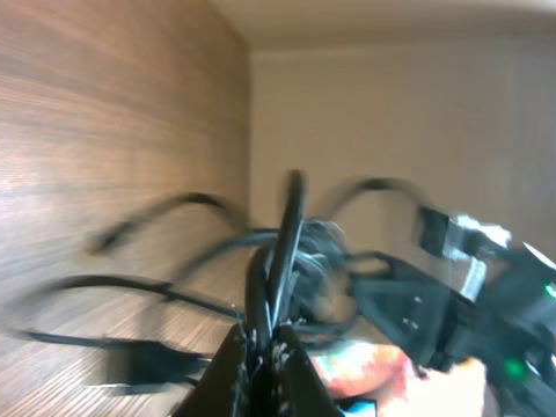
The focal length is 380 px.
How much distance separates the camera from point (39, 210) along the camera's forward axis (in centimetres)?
33.2

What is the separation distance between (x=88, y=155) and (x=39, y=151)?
0.065 metres

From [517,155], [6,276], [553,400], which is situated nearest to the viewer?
[6,276]

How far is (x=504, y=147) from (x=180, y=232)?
0.793 m

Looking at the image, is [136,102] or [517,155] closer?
[136,102]

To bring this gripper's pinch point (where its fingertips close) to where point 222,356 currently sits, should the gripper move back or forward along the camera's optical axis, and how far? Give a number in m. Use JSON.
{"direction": "back", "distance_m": 0.022}

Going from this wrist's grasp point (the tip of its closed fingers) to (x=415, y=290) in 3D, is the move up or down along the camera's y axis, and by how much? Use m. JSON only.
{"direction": "down", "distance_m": 0.034}

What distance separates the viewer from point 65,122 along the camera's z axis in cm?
35.9

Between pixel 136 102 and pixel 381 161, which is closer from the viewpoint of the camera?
pixel 136 102

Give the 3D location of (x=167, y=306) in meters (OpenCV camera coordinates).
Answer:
(-0.173, 0.153, 0.579)

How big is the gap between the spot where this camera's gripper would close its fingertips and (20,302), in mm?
312

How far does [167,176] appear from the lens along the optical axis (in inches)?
22.24

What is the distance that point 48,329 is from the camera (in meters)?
0.345

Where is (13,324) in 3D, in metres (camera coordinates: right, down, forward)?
(-0.225, 0.099, 0.307)

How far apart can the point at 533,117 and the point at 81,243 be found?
990 millimetres

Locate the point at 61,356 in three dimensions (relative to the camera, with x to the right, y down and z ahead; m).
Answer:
(-0.215, 0.147, 0.363)

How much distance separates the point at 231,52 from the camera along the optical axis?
82.6cm

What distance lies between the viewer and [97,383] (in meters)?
0.419

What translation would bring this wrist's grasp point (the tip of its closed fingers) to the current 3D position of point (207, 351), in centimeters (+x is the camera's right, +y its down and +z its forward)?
(-13.7, 25.5, 65.7)

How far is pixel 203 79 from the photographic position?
27.05 inches

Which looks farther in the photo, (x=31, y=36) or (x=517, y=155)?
(x=517, y=155)

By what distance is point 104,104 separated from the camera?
417mm

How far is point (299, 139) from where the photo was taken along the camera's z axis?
0.996 m

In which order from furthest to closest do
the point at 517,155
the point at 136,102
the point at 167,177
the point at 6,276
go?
the point at 517,155 > the point at 167,177 > the point at 136,102 > the point at 6,276

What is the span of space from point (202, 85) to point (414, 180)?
0.581 metres

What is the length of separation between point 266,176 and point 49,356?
2.411 feet

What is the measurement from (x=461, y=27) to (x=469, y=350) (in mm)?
802
